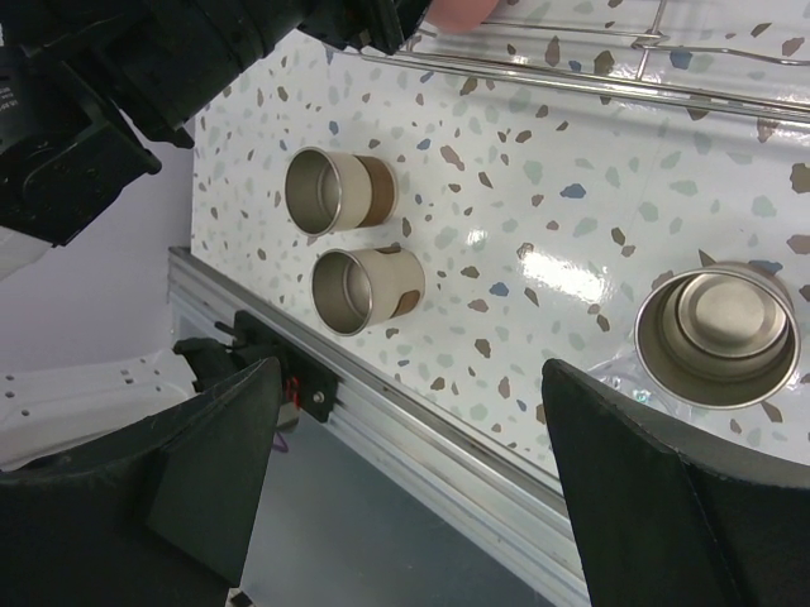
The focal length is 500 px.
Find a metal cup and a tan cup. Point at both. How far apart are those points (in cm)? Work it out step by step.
Metal cup: pixel (718, 340), depth ≈ 33.5 cm
Tan cup: pixel (344, 290), depth ≈ 48.2 cm
Offset in the image plane ≈ 27.6 cm
Depth offset = 48.2 - 33.5 = 14.7 cm
Straight-line distance = √(offset in the image plane² + depth offset²) = √(27.6² + 14.7²) = 31.3 cm
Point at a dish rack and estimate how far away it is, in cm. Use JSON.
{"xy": [634, 85], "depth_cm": 33.9}
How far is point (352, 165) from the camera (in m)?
0.437
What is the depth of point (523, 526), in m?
0.460
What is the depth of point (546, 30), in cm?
36.8
